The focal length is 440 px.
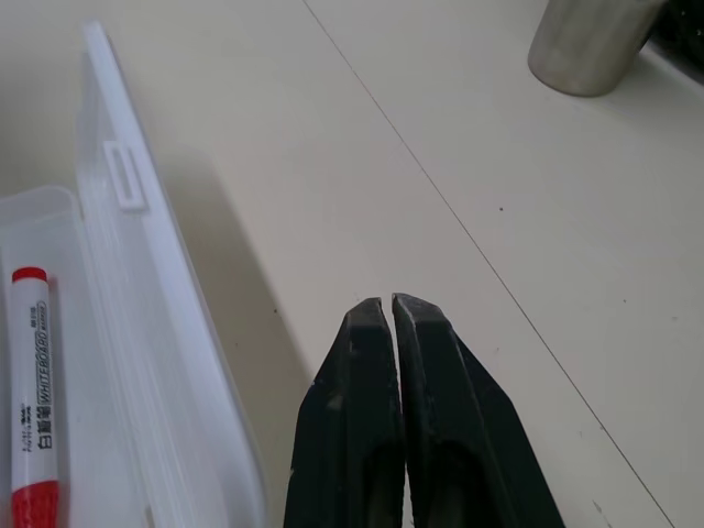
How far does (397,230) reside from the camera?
0.248m

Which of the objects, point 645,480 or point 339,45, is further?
point 339,45

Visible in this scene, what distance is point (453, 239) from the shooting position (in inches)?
9.81

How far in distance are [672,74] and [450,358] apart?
16.03 inches

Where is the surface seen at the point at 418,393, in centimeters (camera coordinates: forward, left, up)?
(6.7, -1.1, -2.0)

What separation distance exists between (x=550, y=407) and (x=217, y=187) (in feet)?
0.692

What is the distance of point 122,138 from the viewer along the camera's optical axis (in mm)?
130

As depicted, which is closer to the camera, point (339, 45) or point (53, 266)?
point (53, 266)

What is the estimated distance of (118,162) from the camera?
126 mm

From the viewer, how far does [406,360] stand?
7.5 cm

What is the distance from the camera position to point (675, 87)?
0.340 meters

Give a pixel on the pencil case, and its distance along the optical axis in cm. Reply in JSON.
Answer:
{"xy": [132, 363], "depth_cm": 18.9}

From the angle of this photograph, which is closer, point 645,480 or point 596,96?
point 645,480

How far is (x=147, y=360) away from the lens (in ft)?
0.606

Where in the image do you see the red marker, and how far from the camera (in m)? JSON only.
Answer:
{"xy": [32, 418], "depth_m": 0.171}

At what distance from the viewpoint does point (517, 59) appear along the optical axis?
0.350m

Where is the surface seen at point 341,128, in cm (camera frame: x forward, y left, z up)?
(29.1, 0.3, 9.1)
